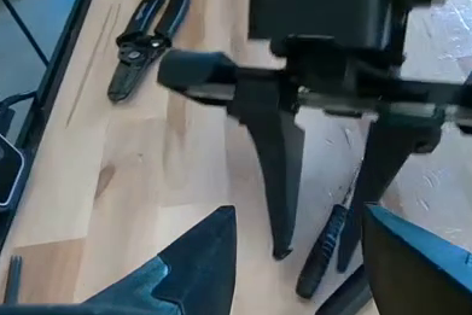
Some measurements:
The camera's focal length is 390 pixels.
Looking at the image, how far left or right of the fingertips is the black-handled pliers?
4.7 inches to the left
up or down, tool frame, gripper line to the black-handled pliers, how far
0.9 inches up
